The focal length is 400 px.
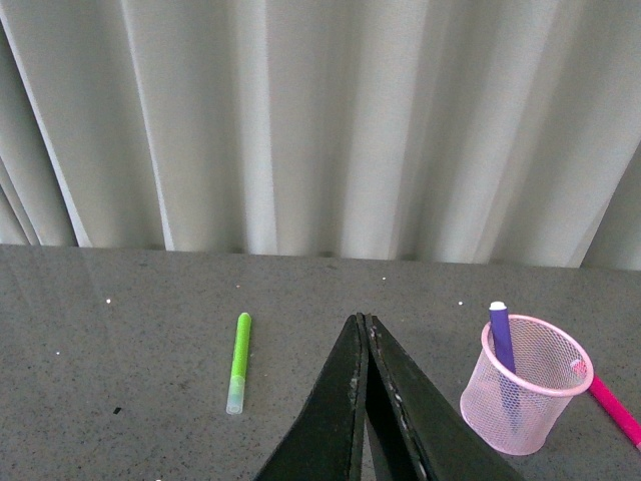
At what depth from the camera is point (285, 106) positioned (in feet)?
1.640

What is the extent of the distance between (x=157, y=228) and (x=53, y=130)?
0.201 metres

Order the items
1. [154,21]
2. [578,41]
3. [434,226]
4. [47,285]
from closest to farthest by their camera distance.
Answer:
[154,21] → [578,41] → [47,285] → [434,226]

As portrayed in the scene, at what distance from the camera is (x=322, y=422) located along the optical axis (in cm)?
6.4

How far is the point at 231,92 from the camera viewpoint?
52.7 cm

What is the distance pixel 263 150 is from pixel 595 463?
490 mm

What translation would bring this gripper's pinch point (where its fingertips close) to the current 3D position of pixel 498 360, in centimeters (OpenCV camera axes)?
(15.3, 8.2, 25.9)

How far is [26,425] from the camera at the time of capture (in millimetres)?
366

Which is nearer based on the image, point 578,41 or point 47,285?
point 578,41

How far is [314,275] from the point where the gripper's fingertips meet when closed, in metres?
0.493

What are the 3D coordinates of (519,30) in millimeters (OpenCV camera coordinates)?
(226, -245, 450)

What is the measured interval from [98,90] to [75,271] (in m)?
0.253

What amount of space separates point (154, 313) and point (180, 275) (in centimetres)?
8.4

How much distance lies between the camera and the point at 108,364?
0.432m

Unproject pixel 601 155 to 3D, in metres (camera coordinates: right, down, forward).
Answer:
(0.384, -0.124, 0.540)

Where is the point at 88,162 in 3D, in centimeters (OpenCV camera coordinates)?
(-32.3, -11.7, 55.4)

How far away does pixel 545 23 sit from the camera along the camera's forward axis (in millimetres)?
435

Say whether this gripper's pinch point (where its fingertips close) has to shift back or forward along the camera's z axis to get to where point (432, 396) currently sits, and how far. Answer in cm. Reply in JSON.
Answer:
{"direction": "back", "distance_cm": 3.1}

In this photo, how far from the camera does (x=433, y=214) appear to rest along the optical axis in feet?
2.090

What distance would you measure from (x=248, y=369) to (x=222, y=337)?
6.0 cm

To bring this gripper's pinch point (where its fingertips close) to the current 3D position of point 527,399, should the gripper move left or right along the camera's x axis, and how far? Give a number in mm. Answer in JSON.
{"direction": "right", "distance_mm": 160}

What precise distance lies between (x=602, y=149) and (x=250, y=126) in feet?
1.560

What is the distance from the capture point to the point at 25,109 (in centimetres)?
51.5

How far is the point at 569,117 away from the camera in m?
0.544

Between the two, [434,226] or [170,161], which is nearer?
[170,161]

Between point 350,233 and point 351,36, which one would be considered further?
point 350,233

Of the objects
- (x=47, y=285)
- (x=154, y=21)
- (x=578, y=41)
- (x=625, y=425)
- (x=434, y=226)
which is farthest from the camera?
(x=434, y=226)
